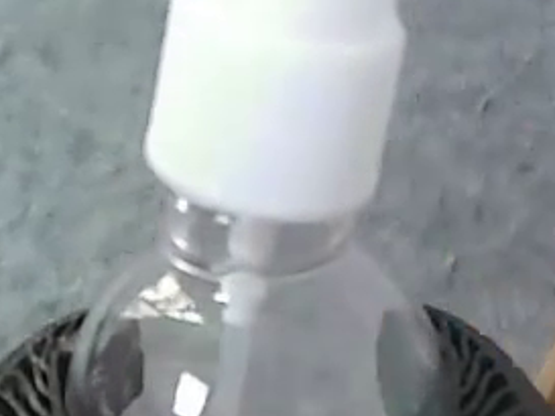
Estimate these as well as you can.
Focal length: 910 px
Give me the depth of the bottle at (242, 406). About 8.9 cm.
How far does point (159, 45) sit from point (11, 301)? About 12.3 cm.
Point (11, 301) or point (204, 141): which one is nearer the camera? Point (204, 141).
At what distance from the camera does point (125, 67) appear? About 37.3 cm.
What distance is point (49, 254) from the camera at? About 32.6 cm.
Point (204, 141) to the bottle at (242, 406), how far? About 2.6 cm.
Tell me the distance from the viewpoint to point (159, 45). About 37.8 cm.
